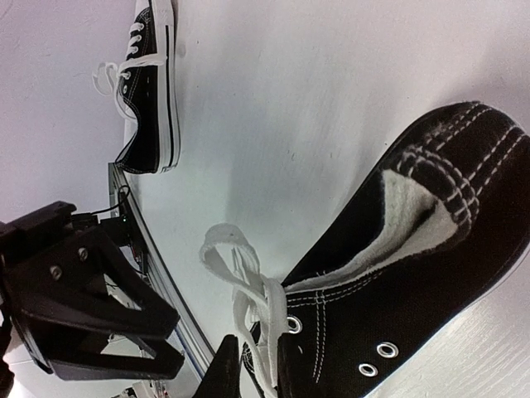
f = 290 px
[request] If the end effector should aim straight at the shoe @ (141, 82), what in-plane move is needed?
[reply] 5.3 in left; 3.1 in up
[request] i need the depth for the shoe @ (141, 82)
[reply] 11.3 in
